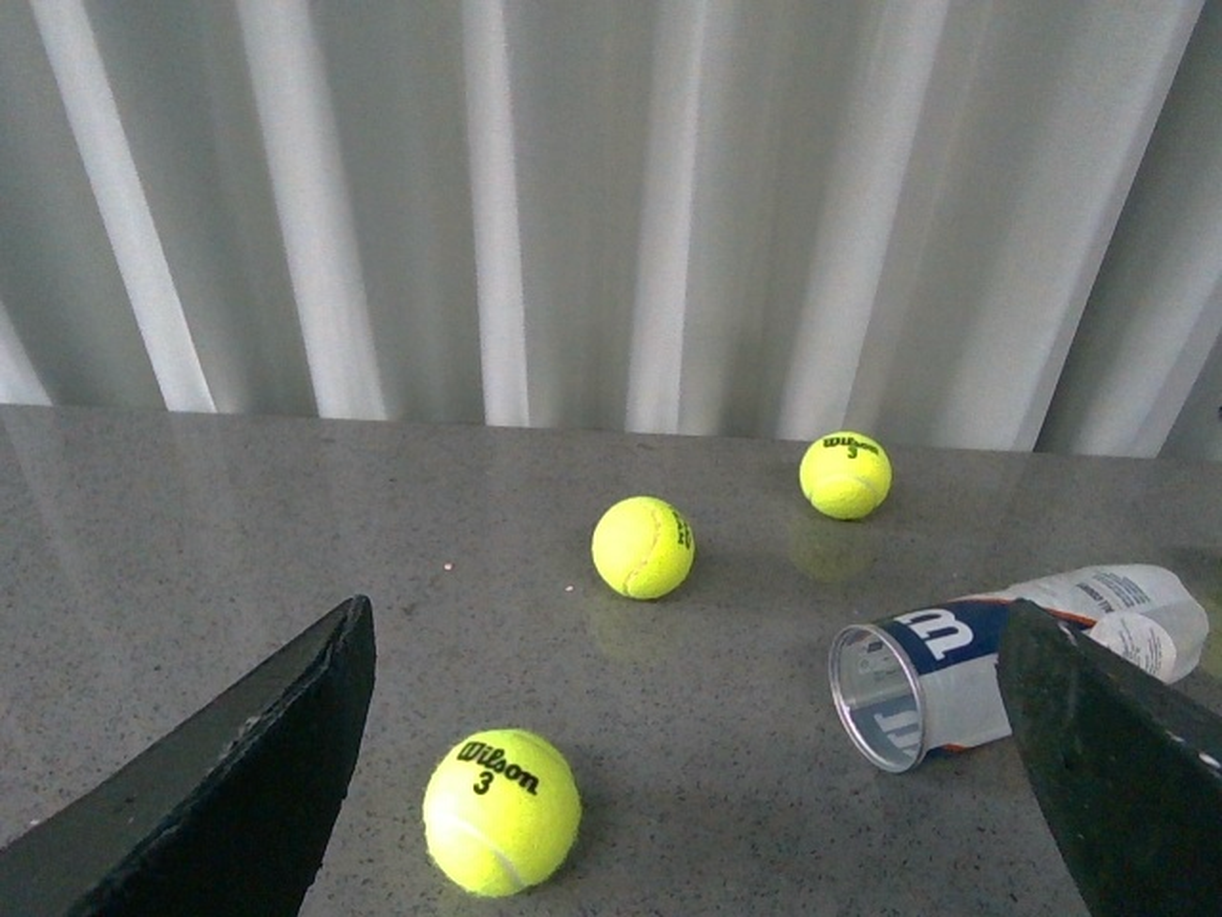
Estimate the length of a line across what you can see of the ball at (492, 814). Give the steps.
Physical size ~ 6.5 cm
Endpoints: (426, 836), (574, 787)
Apparent size = sqrt((574 - 426)**2 + (836 - 787)**2) = 156 px
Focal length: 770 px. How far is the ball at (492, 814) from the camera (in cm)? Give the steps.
Distance from the camera = focal length * physical size / apparent size = 770 * 6.5 / 156 = 32.1 cm
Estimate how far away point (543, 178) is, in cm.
59.2
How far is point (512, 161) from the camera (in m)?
0.572
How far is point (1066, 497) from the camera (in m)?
0.663
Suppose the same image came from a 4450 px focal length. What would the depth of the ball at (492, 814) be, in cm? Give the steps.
Distance from the camera = focal length * physical size / apparent size = 4450 * 6.5 / 156 = 185.4 cm
